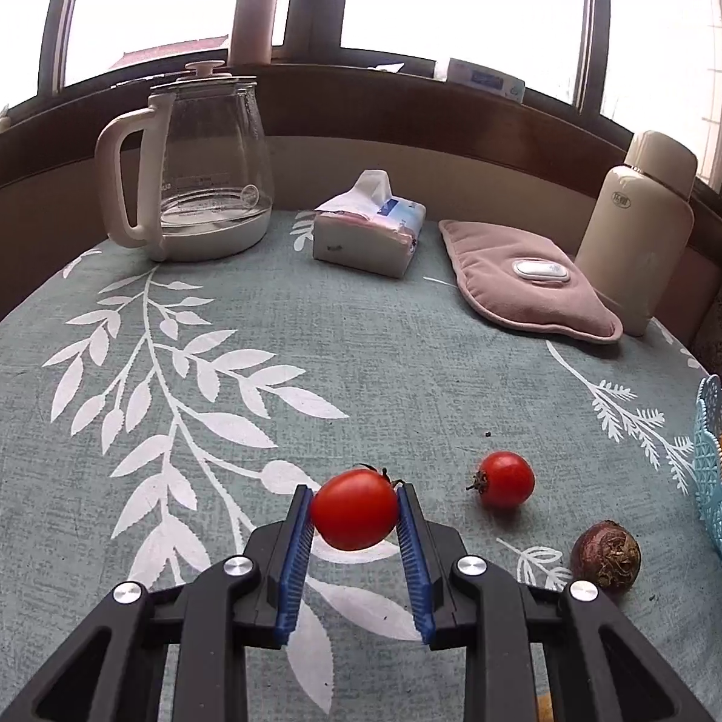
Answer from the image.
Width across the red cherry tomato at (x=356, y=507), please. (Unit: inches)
1.0

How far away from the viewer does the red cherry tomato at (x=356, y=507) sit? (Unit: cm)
10.6

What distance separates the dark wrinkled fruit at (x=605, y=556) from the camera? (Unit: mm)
133

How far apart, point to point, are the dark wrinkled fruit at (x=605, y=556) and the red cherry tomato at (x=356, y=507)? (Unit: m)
0.126

